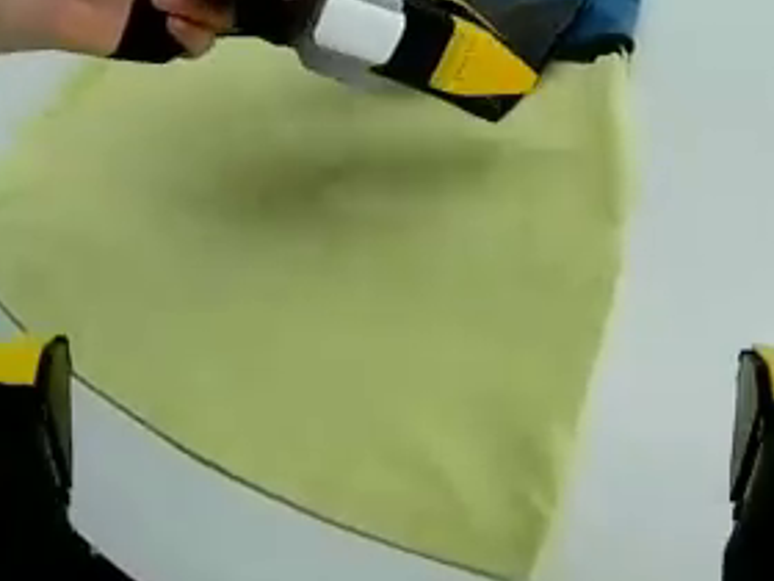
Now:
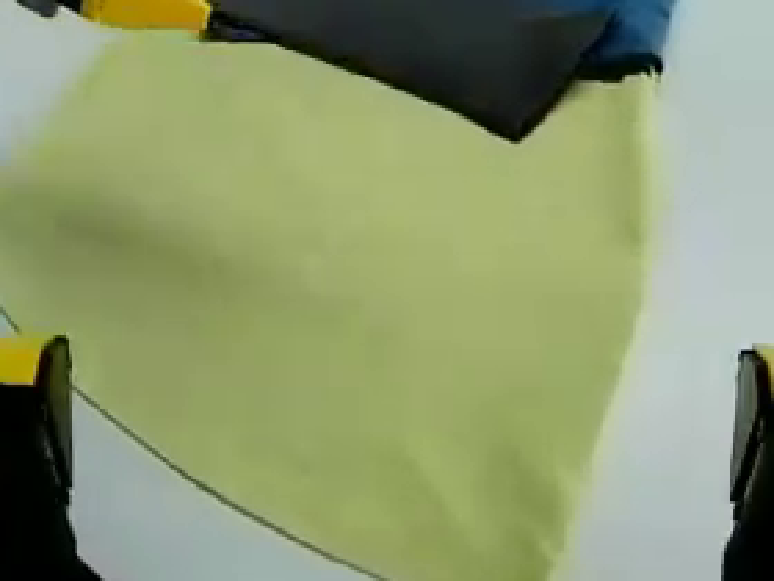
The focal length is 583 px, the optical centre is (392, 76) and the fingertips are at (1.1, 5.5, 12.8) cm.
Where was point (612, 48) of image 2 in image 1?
[584, 30]
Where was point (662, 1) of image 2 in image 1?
out of view
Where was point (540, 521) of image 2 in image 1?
[533, 480]
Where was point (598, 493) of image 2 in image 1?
[588, 448]
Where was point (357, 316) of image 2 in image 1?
[348, 294]
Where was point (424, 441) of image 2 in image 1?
[417, 408]
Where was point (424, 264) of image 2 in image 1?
[409, 241]
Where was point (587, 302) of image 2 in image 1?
[566, 273]
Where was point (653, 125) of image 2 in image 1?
[625, 105]
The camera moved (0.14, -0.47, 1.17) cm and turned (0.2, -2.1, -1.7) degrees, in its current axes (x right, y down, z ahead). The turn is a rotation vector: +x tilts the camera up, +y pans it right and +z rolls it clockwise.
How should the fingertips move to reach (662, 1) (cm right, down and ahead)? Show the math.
In image 1: out of view, so can't triangulate
Estimated depth ≈ 29.5 cm
Right of the camera ≈ 14.8 cm
Down from the camera ≈ -4.2 cm
From the fingertips = (right, down, depth) - fingertips = (14.8, -4.2, 29.5) - (1.1, 5.5, 12.8) = (13.7, -9.7, 16.7) cm
Between the fingers? no
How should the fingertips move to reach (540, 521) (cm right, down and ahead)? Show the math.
In image 1: (533, 480)
Lens distortion: too large to triangulate
Estimated depth ≈ 13.8 cm
Right of the camera ≈ 4.6 cm
Down from the camera ≈ 13.8 cm
From the fingertips = (right, down, depth) - fingertips = (4.6, 13.8, 13.8) - (1.1, 5.5, 12.8) = (3.5, 8.3, 1.0) cm
Between the fingers? no
